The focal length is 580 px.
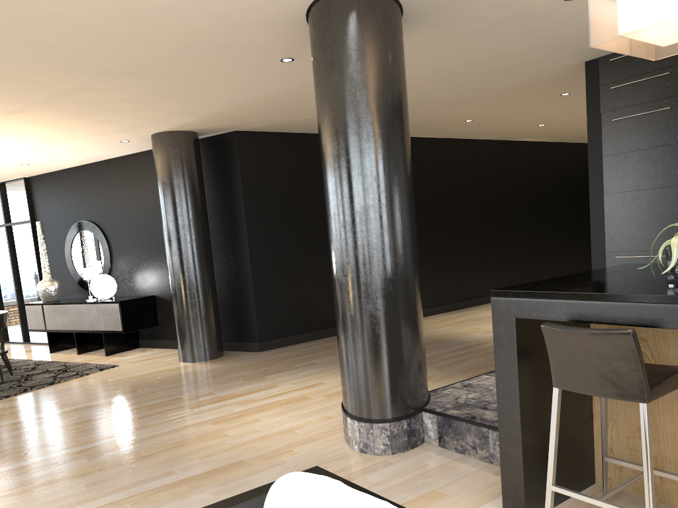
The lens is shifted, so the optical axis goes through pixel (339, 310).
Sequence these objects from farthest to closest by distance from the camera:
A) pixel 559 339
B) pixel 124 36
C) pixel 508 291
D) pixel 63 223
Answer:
pixel 63 223 → pixel 124 36 → pixel 508 291 → pixel 559 339

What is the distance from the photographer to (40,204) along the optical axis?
366 inches

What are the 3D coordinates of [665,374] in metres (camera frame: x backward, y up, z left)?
(-2.21, -0.24, -1.24)

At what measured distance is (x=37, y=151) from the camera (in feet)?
23.8

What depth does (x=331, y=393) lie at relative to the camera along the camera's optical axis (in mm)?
5154

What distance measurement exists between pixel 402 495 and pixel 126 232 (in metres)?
6.61

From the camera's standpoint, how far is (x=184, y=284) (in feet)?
22.9

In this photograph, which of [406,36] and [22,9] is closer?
[22,9]

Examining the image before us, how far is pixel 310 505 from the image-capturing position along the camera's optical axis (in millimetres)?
1309

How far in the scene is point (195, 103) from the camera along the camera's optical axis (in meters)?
5.58

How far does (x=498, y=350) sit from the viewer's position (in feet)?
8.63

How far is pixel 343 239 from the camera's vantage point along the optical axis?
353 cm

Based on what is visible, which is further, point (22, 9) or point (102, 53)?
point (102, 53)

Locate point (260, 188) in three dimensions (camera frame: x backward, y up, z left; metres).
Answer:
(-7.29, 1.51, 0.98)

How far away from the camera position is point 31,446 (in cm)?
442

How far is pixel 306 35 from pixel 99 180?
5554 mm

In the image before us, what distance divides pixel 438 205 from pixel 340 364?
232 inches

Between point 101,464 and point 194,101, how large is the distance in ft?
11.1

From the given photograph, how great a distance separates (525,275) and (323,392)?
6513mm

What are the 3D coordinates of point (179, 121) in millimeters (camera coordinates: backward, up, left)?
(-6293, 2032, 1715)

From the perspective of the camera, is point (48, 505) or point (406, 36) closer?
point (48, 505)

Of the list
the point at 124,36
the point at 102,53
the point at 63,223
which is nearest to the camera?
the point at 124,36

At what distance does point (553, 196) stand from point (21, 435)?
31.4ft
